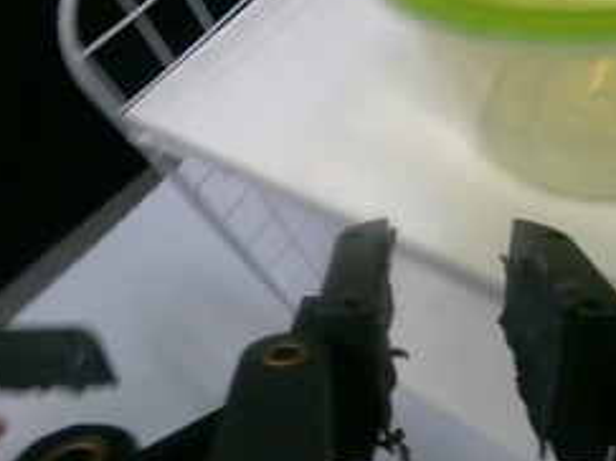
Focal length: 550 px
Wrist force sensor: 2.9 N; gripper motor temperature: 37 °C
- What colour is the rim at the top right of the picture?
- Bright green
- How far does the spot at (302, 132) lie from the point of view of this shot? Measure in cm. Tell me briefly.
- It's about 19.1 cm away.
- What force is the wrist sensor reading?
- 2.9 N
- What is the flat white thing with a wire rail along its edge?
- It looks like a white shelf on a wire rack.
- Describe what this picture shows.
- Dark, worn gripper fingers are in front of a white shelf with a wire rack, and a clear container with a green rim sits on the shelf at the top right.
